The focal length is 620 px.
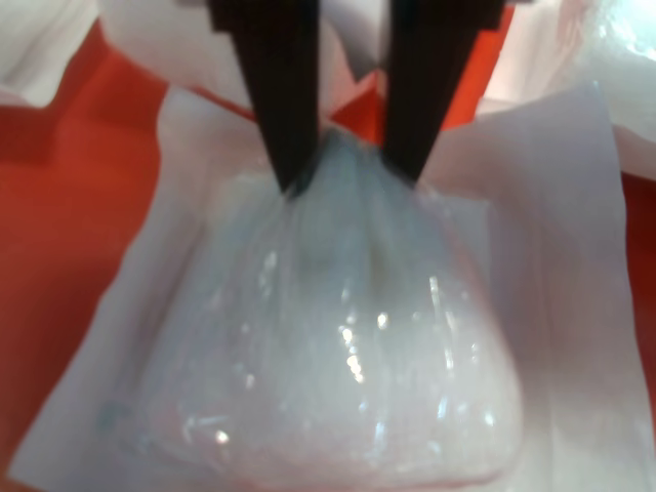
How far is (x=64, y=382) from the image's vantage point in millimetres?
96

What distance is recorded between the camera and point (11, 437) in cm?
9.6

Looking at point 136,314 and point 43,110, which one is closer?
point 136,314

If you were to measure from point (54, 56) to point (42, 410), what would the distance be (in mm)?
81

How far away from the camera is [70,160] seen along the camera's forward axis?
0.128 metres

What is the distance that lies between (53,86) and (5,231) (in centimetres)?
3.5

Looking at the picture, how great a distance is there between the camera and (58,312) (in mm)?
109

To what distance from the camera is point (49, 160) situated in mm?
128

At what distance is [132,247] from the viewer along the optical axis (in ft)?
0.365

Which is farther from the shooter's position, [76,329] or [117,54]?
[117,54]

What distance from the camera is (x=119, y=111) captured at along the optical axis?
5.35 inches

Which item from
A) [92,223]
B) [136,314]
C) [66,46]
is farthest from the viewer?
[66,46]

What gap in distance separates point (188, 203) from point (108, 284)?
0.065ft

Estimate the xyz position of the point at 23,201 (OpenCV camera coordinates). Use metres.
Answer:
(-0.059, -0.007, 0.122)

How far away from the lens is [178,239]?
0.344 ft

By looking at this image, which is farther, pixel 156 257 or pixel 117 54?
pixel 117 54

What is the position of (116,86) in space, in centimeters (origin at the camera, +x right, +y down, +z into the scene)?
(-4.7, -3.4, 14.0)

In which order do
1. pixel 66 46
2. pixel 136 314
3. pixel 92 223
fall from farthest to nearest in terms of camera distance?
1. pixel 66 46
2. pixel 92 223
3. pixel 136 314

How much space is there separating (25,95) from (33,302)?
0.046 m

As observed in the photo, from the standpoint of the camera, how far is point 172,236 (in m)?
0.105

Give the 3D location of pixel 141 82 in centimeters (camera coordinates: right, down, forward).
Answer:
(-4.2, -3.5, 14.2)
